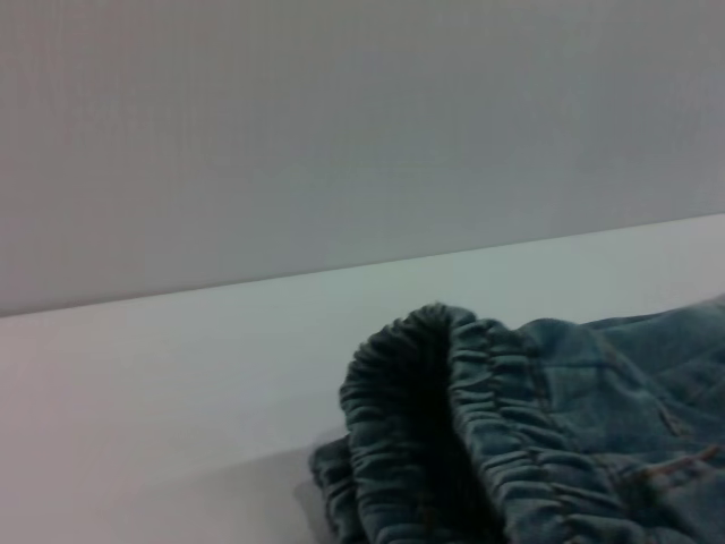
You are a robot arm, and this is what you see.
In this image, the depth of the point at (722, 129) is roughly 0.545 m.
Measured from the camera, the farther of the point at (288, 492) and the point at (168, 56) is the point at (168, 56).
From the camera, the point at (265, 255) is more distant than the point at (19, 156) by 0.087 m.
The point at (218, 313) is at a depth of 0.392 m.
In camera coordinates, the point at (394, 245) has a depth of 0.461 m.
